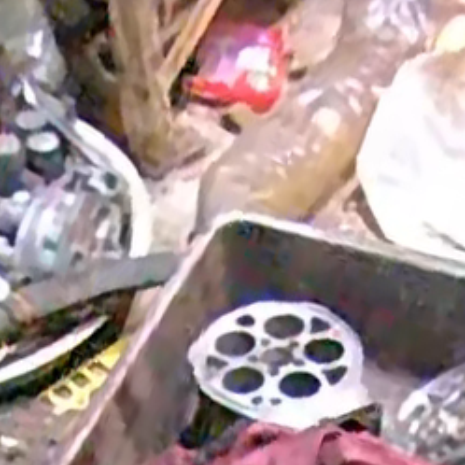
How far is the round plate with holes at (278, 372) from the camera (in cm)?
84.5
